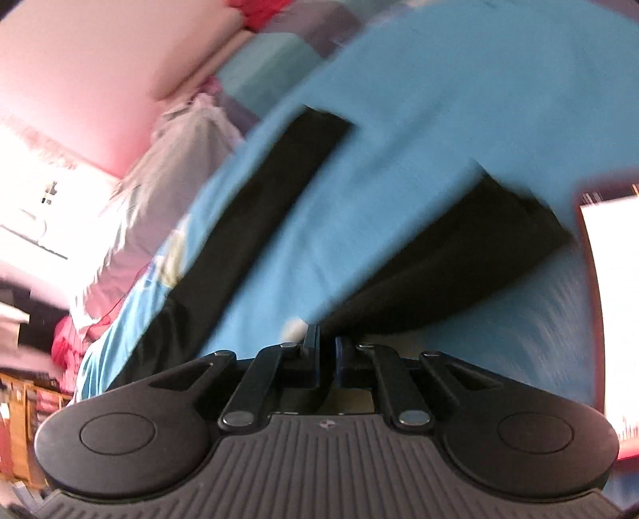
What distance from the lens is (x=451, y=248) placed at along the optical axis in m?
0.142

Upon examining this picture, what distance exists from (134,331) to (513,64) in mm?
644

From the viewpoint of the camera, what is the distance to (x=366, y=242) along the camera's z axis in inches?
8.65

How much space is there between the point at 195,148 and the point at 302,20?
0.471 metres

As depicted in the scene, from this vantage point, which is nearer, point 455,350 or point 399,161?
point 455,350

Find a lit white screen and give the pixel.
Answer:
[611,319]

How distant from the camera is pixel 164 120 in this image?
3.030ft

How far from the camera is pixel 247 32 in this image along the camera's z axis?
2.714 feet

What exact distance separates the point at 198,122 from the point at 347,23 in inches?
19.23

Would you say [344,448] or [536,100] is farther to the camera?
[536,100]

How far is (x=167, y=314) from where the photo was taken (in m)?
0.362

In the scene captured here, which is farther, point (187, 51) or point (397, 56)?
point (187, 51)

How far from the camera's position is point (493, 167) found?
0.563 feet

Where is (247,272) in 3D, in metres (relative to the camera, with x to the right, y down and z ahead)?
(-0.079, 0.013, 0.299)

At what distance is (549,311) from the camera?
12.3 centimetres

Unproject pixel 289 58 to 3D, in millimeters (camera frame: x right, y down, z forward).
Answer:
(-92, -522, 641)

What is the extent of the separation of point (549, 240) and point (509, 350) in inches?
2.40

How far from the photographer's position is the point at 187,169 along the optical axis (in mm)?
750
